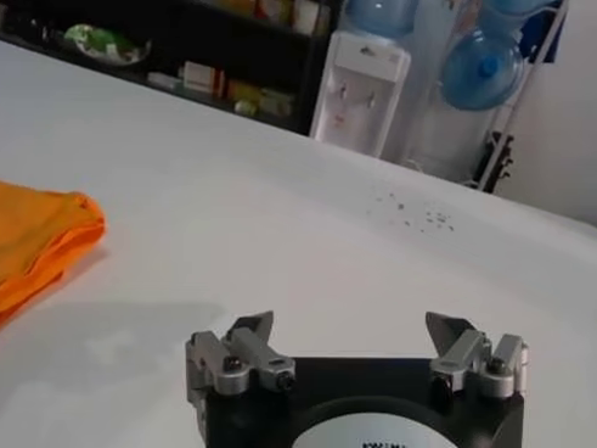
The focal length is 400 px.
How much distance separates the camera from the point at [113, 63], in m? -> It's about 1.827 meters away.
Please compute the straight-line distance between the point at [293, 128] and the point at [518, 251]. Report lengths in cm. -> Just about 138.0 centimeters.
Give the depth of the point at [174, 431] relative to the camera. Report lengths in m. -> 0.224 meters.
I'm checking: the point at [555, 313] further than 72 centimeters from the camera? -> no
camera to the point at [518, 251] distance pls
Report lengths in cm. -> Its depth is about 48.6 centimeters.
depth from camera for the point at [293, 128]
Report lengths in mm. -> Depth: 1757 millimeters.
